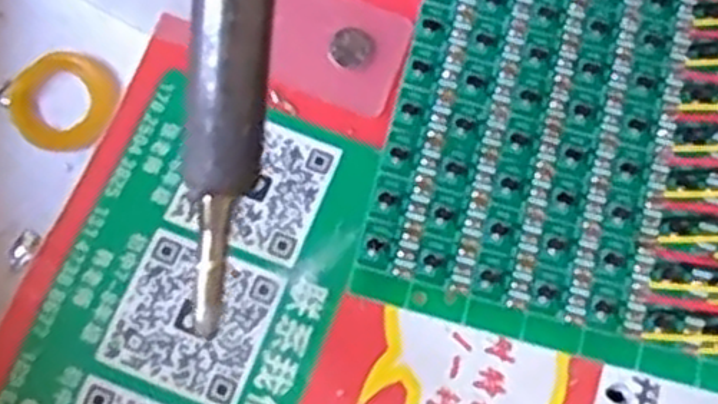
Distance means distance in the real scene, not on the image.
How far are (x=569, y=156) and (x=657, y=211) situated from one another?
0.69 inches

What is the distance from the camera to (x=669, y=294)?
0.166 m

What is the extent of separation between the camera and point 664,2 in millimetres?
182

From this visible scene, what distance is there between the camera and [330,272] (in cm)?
16.2

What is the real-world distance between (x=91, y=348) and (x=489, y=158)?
75 millimetres

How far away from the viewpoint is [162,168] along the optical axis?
0.548 ft

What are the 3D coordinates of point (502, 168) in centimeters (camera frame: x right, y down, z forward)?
(2.5, -0.6, 17.0)

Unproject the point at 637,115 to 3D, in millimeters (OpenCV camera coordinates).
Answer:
(50, -16, 175)

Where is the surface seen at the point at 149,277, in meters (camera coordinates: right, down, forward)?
(-0.035, 0.012, 0.158)

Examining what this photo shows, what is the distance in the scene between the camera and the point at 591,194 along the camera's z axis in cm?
17.1

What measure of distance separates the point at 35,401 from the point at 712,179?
4.75 inches

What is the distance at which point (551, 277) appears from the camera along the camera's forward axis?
166 millimetres

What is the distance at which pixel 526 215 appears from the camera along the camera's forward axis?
16.8 centimetres

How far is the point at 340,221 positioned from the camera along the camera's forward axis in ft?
0.546

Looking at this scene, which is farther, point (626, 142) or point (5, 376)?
point (626, 142)

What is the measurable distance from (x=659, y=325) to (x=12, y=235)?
11.2cm

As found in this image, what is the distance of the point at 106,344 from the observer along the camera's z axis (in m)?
0.154

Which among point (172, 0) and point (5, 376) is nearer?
point (5, 376)

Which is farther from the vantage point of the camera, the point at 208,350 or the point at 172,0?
the point at 172,0

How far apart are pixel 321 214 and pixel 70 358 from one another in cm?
4.8

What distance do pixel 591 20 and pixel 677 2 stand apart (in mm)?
17
